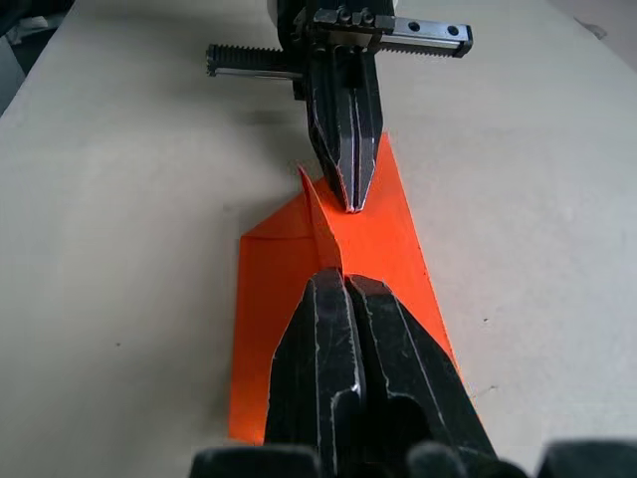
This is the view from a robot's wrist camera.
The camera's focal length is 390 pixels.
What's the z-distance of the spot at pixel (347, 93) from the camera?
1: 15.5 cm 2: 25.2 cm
1
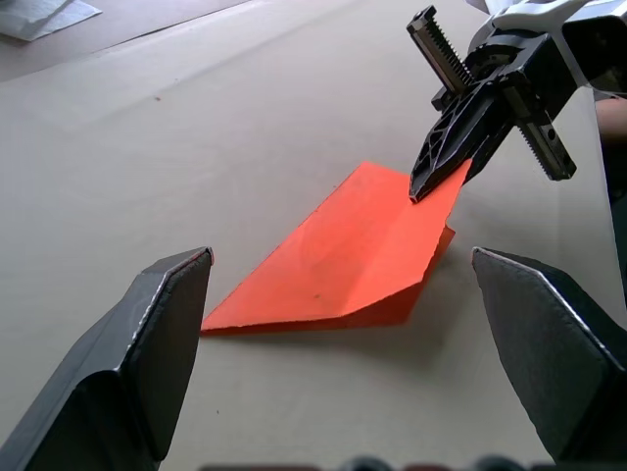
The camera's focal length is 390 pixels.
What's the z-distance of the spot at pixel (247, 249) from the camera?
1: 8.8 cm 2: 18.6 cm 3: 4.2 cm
2
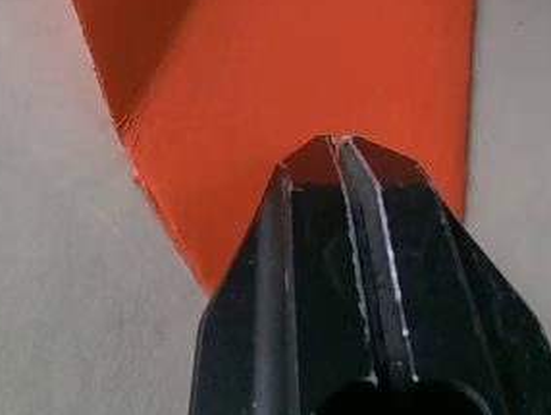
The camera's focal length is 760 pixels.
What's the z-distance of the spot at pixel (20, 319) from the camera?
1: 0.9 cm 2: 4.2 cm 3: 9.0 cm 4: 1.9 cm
3
